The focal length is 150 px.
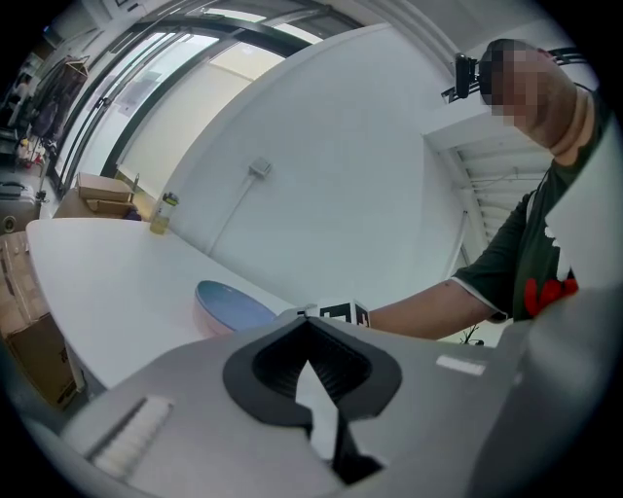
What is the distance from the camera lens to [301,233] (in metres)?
0.760

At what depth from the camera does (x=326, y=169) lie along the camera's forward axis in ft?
2.436

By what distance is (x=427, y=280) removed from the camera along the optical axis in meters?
1.180

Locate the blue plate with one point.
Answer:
(233, 304)

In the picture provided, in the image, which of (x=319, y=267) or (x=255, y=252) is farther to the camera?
(x=319, y=267)

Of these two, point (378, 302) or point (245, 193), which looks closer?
point (245, 193)

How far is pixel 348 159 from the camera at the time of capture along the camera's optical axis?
76.4cm

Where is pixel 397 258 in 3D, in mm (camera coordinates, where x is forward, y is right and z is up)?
(982, 654, -95)

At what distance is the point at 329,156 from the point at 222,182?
1.889 ft

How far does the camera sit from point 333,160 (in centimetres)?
74.3

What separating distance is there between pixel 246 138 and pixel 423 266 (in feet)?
5.311

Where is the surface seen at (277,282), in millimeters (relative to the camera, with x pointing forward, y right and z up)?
(760, -166, -200)

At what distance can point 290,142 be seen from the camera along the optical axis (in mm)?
669

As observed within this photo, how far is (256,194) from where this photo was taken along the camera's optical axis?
2.201ft

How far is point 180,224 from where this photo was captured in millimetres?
578

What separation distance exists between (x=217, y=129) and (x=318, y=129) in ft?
1.760

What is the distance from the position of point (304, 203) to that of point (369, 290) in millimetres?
718

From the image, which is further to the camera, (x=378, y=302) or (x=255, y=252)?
(x=378, y=302)
